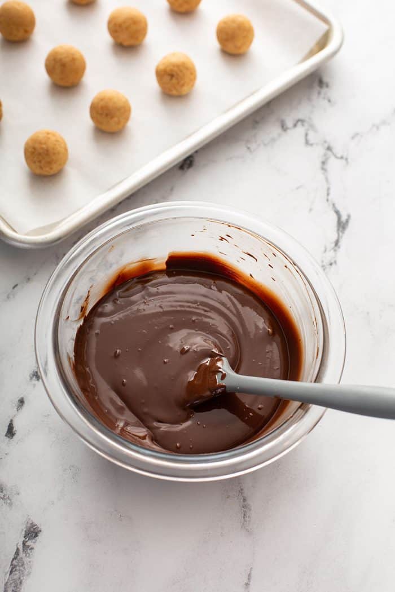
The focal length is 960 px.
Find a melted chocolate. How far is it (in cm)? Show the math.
Pixel: (177, 345)
Edge pixels: (75, 374), (298, 333)
Size in pixels = √((298 − 75)² + (374 − 333)²) = 227 px
True size ≈ 14.0 cm
Distance = focal length × true size ÷ size in pixels = 960 × 14.0 ÷ 227 = 59.2 cm
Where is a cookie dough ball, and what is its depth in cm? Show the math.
Pixel: (45, 152)
Edge pixels: (45, 129), (45, 175)
Size in pixels = 175 − 129 = 46 px
True size ≈ 3.3 cm
Distance = focal length × true size ÷ size in pixels = 960 × 3.3 ÷ 46 = 68.9 cm
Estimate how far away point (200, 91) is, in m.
0.760
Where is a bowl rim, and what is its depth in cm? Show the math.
Pixel: (170, 459)
Edge pixels: (37, 350), (345, 350)
Size in pixels = 345 − 37 = 308 px
True size ≈ 18.2 cm
Distance = focal length × true size ÷ size in pixels = 960 × 18.2 ÷ 308 = 56.7 cm
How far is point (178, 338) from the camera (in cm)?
59.6
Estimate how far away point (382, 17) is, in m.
0.813
